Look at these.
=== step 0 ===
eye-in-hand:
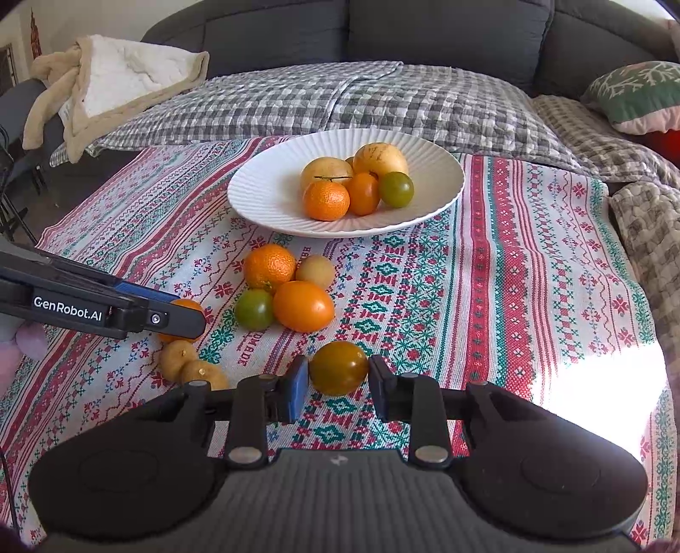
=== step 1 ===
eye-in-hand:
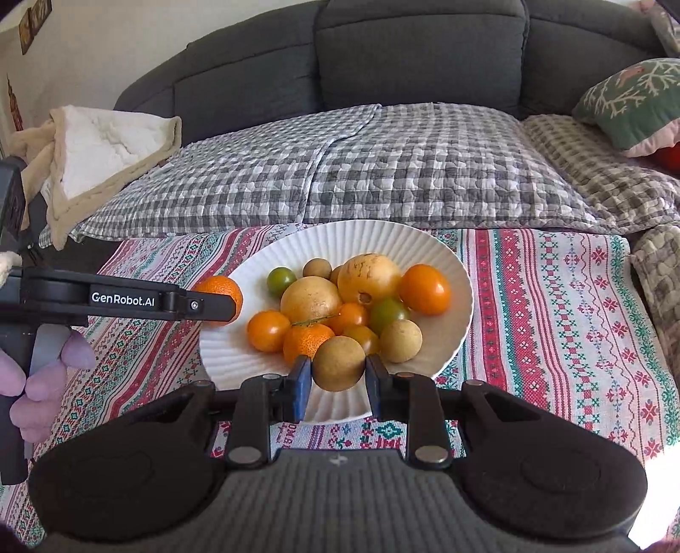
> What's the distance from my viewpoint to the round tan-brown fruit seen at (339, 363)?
5 in.
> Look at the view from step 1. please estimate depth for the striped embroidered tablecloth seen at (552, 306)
9 in.
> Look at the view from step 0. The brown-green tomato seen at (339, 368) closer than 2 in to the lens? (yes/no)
No.
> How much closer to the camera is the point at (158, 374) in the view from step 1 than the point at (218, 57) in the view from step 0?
24 in.
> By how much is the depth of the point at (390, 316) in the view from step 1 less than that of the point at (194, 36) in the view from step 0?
25 in.
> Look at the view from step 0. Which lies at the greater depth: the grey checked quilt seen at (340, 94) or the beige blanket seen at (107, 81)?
The beige blanket.
